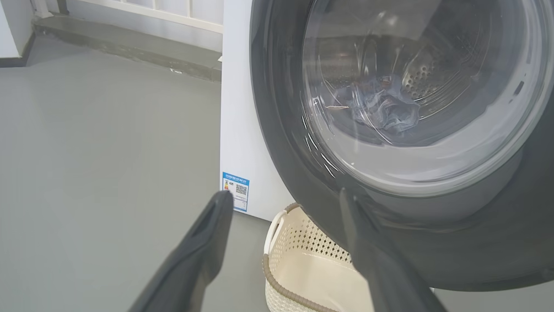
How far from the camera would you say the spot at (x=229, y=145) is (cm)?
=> 57.3
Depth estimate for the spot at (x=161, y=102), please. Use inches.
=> 41.3
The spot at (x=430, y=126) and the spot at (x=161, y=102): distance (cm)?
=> 93.5
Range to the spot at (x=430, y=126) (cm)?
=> 46.2
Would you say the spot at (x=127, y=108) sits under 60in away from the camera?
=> yes
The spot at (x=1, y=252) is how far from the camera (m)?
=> 0.526
